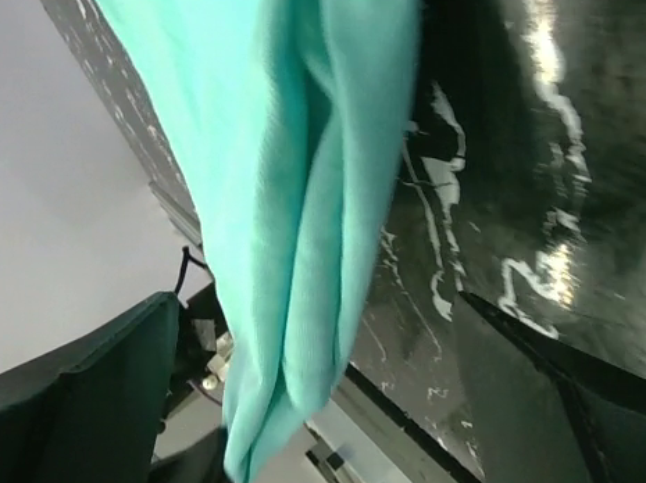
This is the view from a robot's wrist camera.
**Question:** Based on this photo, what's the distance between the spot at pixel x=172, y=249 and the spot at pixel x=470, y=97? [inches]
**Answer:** Straight-line distance, the spot at pixel x=172, y=249 to the spot at pixel x=470, y=97: 34.5 in.

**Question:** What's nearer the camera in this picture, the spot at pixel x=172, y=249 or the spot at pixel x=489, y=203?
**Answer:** Of the spot at pixel x=172, y=249 and the spot at pixel x=489, y=203, the one in front from the camera's view is the spot at pixel x=489, y=203.

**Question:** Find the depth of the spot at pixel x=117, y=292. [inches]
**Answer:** The distance between the lens and the spot at pixel x=117, y=292 is 36.8 in.

